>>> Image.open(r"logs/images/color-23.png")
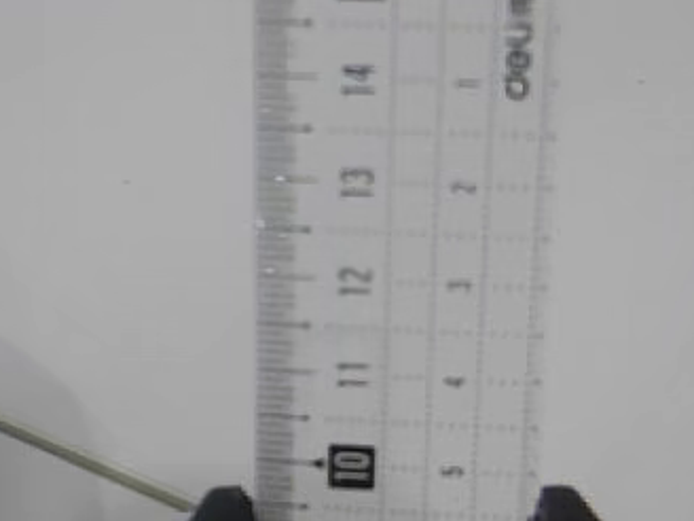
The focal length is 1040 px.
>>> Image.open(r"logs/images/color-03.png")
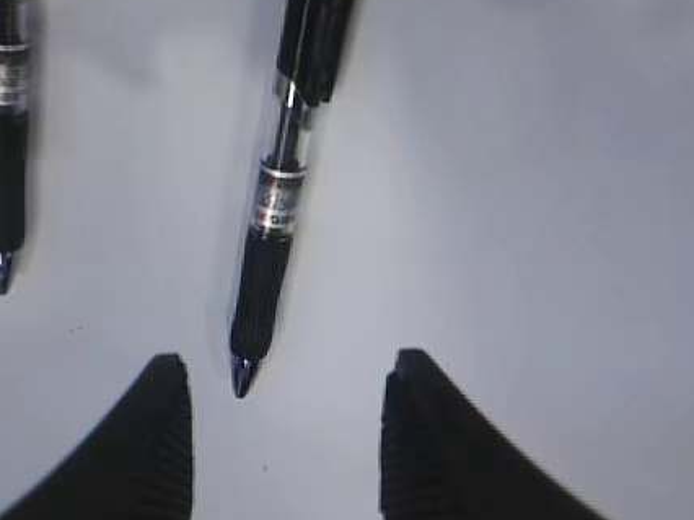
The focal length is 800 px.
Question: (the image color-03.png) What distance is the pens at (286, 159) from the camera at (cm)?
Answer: roughly 18.7 centimetres

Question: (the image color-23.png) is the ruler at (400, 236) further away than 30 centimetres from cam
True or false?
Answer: false

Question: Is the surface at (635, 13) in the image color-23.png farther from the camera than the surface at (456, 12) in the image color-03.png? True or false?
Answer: true

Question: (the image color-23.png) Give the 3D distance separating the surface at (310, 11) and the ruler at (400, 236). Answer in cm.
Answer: roughly 2.5 centimetres

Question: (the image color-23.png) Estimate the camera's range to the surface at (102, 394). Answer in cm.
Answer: roughly 31.1 centimetres

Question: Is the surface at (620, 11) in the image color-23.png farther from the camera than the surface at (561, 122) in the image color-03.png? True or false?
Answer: true

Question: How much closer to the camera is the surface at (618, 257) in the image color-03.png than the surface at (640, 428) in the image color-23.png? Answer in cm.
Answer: 10.5 centimetres

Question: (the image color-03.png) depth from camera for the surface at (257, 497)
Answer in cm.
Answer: roughly 25.5 centimetres

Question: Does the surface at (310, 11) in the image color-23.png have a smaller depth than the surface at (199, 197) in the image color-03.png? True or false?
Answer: true

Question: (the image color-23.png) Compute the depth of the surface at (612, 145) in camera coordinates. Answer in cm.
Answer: roughly 42.0 centimetres

